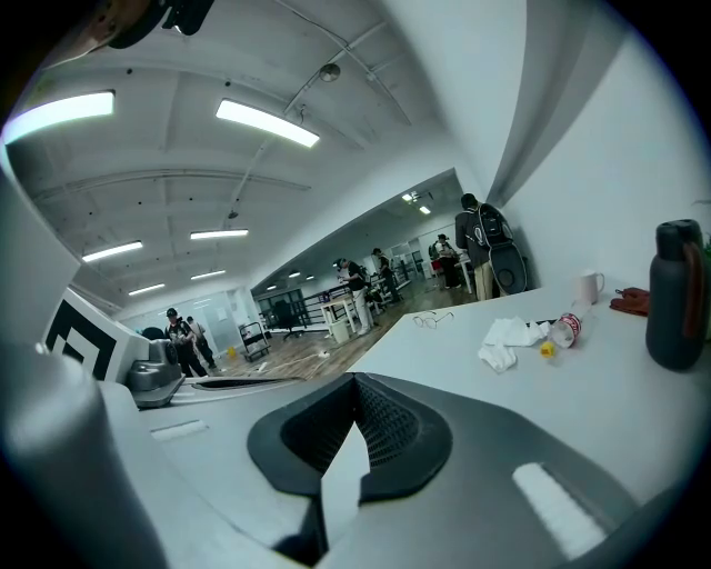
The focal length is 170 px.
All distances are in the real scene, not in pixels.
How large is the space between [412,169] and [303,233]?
246.9 cm

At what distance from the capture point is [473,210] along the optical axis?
4.175 ft

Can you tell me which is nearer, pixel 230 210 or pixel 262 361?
pixel 230 210

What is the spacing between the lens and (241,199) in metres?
2.59

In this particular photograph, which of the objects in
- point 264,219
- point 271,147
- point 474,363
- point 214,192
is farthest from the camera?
point 264,219

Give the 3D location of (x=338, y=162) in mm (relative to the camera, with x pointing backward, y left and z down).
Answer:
(-2628, 319, -2211)

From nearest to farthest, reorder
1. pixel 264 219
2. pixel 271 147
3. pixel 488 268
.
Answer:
1. pixel 488 268
2. pixel 271 147
3. pixel 264 219

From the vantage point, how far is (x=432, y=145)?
1.81 metres

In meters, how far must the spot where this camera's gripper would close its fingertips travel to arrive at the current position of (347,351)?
2.45

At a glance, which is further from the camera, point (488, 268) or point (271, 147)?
point (271, 147)

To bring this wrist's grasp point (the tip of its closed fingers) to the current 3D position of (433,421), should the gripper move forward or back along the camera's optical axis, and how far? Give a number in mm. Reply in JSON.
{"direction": "back", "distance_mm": 49}

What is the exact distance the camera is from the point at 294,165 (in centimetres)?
241.4

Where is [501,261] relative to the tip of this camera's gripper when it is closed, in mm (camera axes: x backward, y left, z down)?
(-989, -1177, -243)

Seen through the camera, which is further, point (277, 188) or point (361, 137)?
point (277, 188)

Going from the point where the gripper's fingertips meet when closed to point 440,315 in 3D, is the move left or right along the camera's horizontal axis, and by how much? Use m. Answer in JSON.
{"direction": "right", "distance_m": 0.389}

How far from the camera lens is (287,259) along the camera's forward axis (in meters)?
3.94

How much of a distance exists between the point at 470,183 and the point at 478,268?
1.25m

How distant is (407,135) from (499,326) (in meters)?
2.83

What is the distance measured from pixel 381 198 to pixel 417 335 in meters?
2.36

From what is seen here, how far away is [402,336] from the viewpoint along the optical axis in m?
0.65

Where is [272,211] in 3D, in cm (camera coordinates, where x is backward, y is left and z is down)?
(-345.5, 191.6, -169.6)

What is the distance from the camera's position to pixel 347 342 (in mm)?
2699

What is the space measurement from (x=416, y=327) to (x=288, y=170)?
10.388 feet

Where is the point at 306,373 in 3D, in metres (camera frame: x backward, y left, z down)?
(-2.035, 0.664, 1.180)

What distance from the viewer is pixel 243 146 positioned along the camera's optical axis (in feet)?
5.48

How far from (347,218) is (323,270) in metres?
2.19

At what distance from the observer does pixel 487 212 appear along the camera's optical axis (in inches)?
46.04
